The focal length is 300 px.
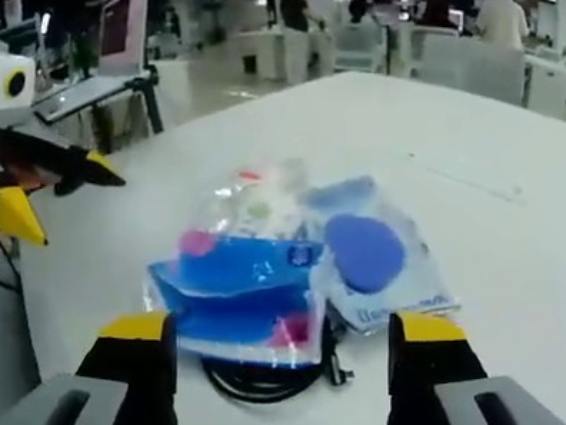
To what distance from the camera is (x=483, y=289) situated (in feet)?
0.81

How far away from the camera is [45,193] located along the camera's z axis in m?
0.48

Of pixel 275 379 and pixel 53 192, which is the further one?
pixel 53 192

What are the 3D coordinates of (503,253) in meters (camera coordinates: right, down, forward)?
(0.253, 0.055, 0.279)

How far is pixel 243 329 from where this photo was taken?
215mm

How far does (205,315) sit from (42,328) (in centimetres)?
21.0

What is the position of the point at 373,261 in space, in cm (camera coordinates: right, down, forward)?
(8.9, 4.9, 28.8)

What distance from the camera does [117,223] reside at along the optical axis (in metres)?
0.39

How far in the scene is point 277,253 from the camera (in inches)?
9.86

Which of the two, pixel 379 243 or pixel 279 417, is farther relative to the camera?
pixel 379 243

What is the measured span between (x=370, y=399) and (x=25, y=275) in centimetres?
43.2

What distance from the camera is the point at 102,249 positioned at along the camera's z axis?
13.50 inches

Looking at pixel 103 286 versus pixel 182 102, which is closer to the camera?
pixel 103 286

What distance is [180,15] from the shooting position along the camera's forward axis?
4.17 m

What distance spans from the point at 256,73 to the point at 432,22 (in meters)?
2.87

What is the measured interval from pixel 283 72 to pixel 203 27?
6.492 feet

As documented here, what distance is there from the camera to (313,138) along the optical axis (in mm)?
565

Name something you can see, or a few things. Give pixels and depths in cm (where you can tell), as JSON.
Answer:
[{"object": "monitor", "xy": [123, 25], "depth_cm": 57.5}, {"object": "packs", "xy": [259, 275]}, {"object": "cable", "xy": [266, 382]}, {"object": "table", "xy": [545, 261]}]
